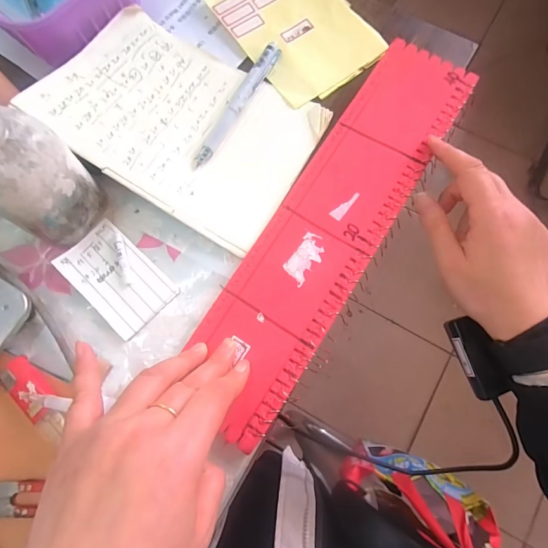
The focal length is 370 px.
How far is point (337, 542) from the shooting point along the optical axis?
34.7 cm

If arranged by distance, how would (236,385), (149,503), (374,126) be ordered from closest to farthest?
(149,503)
(236,385)
(374,126)

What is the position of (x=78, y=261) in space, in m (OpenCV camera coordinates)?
(-0.155, -0.010, 0.300)

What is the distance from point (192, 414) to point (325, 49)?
12.65 inches

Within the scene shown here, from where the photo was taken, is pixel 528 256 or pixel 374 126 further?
pixel 374 126

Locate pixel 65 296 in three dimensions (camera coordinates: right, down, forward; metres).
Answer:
(-0.161, 0.017, 0.293)

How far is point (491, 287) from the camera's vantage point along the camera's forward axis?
0.254 meters

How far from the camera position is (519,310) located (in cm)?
25.4

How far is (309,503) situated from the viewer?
374 millimetres

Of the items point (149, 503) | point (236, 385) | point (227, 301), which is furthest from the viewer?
point (227, 301)

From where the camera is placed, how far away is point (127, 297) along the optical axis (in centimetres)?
29.0

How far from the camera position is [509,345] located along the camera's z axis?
0.265 m

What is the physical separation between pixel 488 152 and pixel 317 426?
0.874m

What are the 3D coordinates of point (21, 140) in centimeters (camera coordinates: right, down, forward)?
(-15.1, -8.0, 22.7)

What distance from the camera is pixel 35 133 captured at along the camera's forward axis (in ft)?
0.768

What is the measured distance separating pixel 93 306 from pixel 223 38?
0.264 m

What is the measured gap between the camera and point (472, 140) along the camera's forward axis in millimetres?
1040

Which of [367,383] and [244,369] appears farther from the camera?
[367,383]

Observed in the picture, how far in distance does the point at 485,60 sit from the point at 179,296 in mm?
1291

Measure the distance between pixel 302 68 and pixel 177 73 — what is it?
111mm

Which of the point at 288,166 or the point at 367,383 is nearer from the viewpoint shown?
the point at 288,166

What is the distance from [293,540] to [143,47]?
1.540ft

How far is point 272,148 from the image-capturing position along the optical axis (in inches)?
12.31
